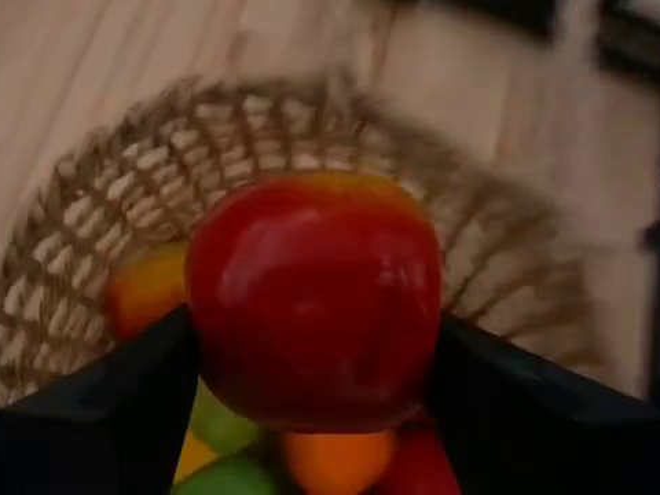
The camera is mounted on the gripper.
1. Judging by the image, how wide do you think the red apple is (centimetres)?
5 cm
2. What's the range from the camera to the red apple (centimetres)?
8 cm
